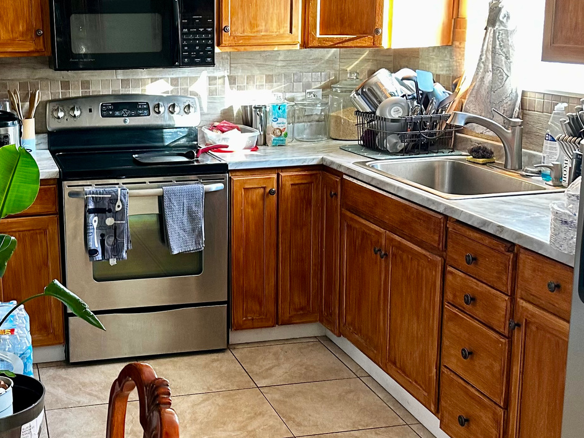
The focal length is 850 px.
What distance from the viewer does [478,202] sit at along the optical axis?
9.99ft

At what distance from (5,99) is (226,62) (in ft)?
3.83

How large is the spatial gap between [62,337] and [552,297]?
7.36ft

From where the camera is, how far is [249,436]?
10.7ft

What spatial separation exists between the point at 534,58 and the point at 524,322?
5.01ft

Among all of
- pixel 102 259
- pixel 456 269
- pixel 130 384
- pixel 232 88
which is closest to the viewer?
pixel 130 384

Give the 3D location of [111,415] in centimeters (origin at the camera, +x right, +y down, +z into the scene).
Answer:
(-32, 35, 149)

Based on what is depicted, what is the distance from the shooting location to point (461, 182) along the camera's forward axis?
3898mm

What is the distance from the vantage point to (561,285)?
97.2 inches

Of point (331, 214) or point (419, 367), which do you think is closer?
point (419, 367)

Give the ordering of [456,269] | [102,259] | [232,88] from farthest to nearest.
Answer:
[232,88] > [102,259] > [456,269]

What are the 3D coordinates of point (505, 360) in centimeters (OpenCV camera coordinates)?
(65, 44, 278)

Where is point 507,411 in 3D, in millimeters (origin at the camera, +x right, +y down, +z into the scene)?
(663, 602, 2812)

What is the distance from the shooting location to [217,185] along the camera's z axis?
3850 millimetres

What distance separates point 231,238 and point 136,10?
45.9 inches

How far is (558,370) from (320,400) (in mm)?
1309

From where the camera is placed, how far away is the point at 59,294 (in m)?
2.62

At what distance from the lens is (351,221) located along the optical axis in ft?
12.6

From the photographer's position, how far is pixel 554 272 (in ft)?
8.20

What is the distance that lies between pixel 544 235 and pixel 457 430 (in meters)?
0.91

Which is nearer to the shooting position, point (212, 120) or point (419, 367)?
point (419, 367)

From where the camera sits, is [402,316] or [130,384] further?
[402,316]

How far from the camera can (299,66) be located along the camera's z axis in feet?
15.1
